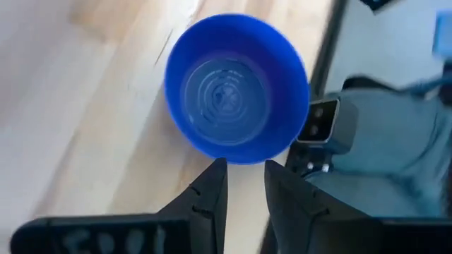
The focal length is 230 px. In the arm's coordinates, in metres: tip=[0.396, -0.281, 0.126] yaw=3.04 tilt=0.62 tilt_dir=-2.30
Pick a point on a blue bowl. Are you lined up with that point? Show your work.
Blue bowl: pixel (237, 87)
Going straight down, the gripper lands at: (195, 165)
Error right in the image ≈ 0.038 m
Error up in the image ≈ 0.075 m
Image right, in the arm's axes = (cos(yaw), sin(yaw)) = (cos(3.04), sin(3.04)) = (-0.995, 0.101)
Image up, in the arm's axes = (-sin(yaw), cos(yaw)) = (-0.101, -0.995)
Move = error right · image right + error up · image up = 0.038 · (-0.995, 0.101) + 0.075 · (-0.101, -0.995) = (-0.045, -0.071) m
Goal = tip + move = (0.396, -0.281) + (-0.045, -0.071) = (0.351, -0.352) m
Length of the move = √((-0.045)² + (-0.071)²) = 0.084 m
Lined up (within 0.02 m)? 0.084 ≥ 0.02, so no
